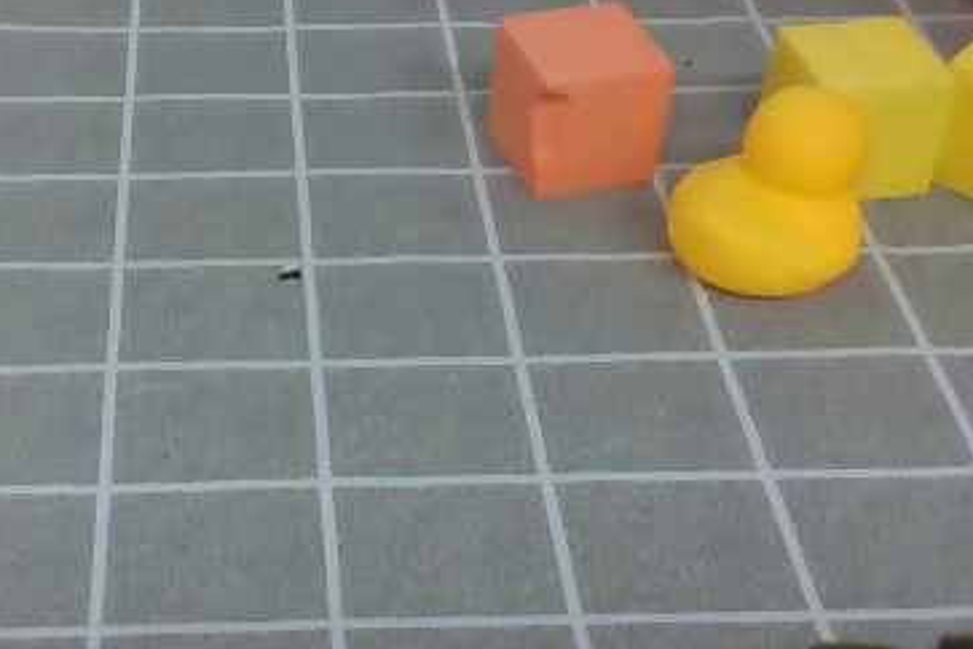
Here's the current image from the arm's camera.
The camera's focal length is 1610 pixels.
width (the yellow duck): 4.3 cm
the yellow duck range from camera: 40.1 cm
